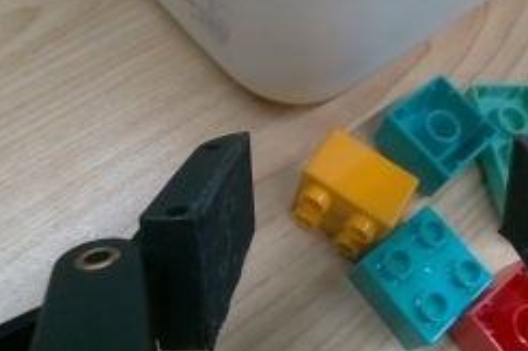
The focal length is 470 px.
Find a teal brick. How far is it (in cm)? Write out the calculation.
Position in the image: (421, 276)
Edges: (385, 240), (457, 320)
Apparent size = sqrt((457 - 385)^2 + (320 - 240)^2) = 108 px
Real size: about 3.2 cm
Depth = focal length * real size / apparent size = 470 * 3.2 / 108 = 13.9 cm
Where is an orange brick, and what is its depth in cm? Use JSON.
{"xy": [358, 186], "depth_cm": 13.9}
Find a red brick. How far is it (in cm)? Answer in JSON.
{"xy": [518, 330], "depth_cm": 14.6}
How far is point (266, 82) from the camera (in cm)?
16.0
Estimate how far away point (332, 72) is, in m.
0.156
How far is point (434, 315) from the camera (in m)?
0.138
